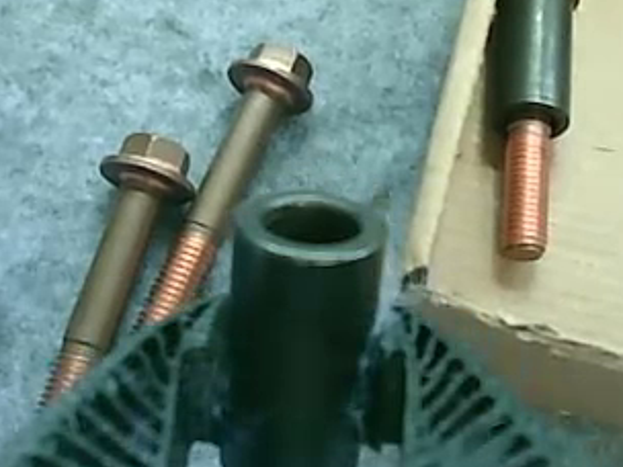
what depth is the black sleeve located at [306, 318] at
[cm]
11.1 centimetres
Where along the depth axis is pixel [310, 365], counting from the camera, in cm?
11.4 centimetres
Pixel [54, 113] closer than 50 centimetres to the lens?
Yep
